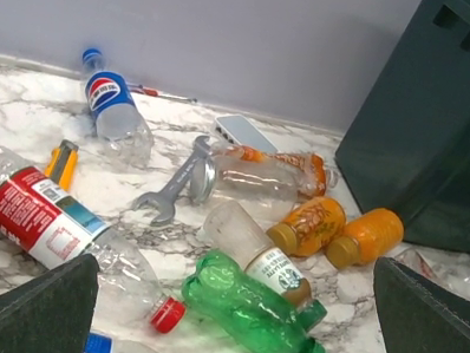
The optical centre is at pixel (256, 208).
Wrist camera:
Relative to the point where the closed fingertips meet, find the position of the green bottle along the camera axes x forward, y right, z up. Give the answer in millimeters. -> (293, 1, -80)
